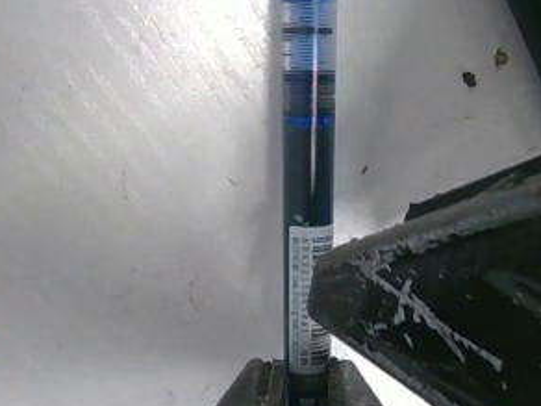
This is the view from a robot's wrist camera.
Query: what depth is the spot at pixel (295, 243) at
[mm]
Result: ~137 mm
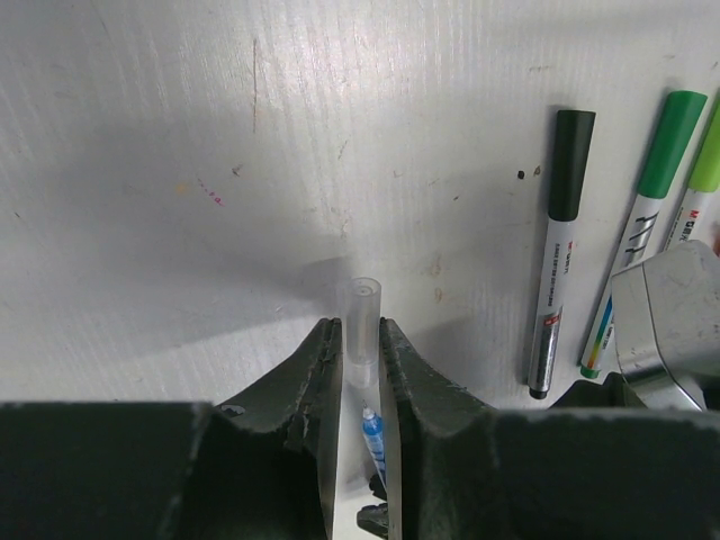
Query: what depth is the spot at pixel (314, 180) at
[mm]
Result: ~137 mm
